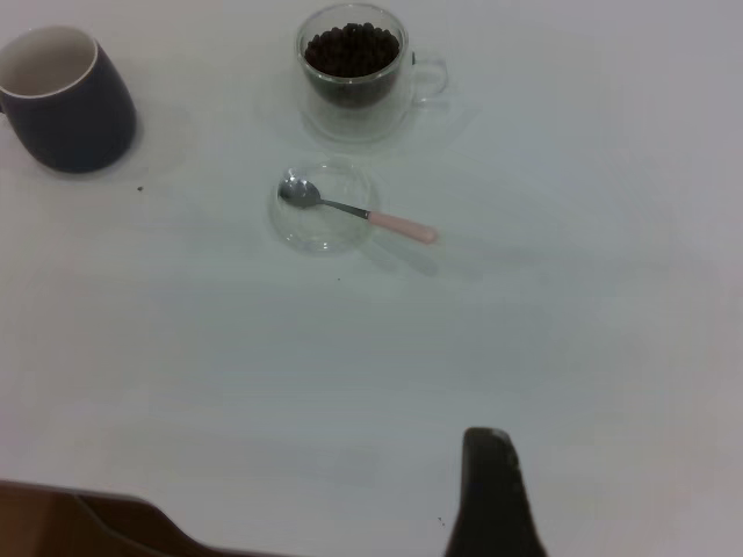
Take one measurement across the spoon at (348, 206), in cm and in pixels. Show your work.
Physical size ≈ 13.3 cm
Endpoints: (279, 187), (435, 231)
Size in pixels = √((435 - 279)² + (231 - 187)²) = 162 px
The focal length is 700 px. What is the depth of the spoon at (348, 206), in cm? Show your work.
Depth = focal length · physical size / size in pixels = 700 · 13.3 / 162 = 57.5 cm
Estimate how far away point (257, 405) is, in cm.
48.3
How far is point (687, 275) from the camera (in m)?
0.519
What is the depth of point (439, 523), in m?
0.442
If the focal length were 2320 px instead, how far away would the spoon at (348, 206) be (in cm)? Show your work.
Depth = focal length · physical size / size in pixels = 2320 · 13.3 / 162 = 190.5 cm
